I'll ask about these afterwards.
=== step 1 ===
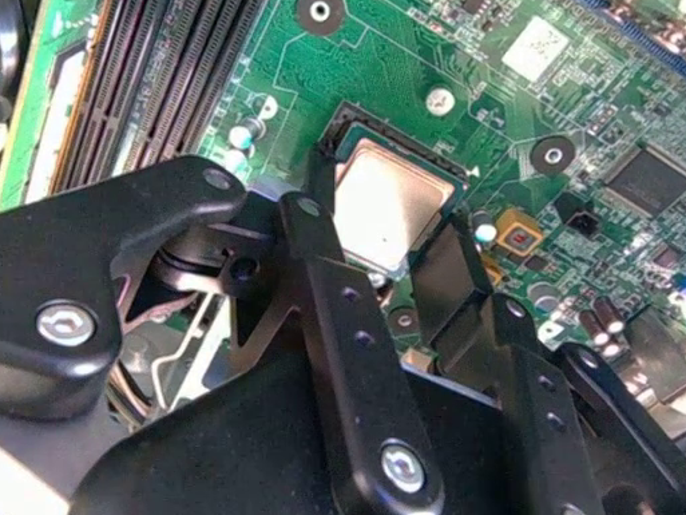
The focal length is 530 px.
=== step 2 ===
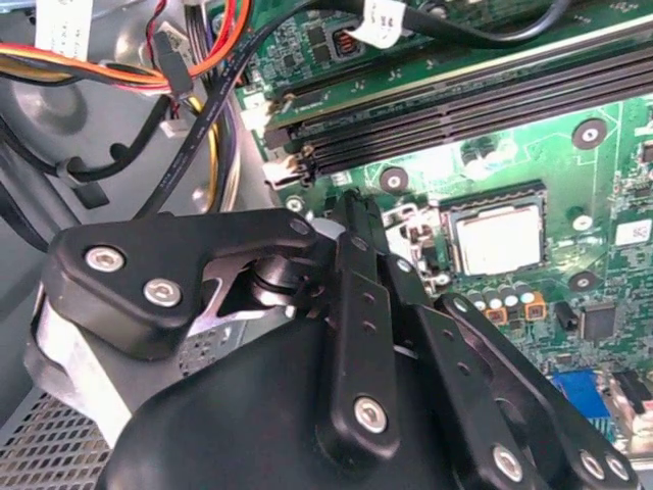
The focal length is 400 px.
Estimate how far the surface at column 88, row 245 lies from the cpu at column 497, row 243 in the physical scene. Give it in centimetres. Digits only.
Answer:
15.5
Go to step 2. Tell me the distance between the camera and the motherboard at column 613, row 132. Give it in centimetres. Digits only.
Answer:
15.1
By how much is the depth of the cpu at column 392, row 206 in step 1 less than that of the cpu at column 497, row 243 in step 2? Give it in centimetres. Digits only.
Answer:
2.3
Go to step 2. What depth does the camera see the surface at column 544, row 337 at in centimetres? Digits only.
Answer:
21.4
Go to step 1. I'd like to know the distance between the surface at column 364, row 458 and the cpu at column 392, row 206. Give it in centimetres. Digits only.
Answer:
9.7
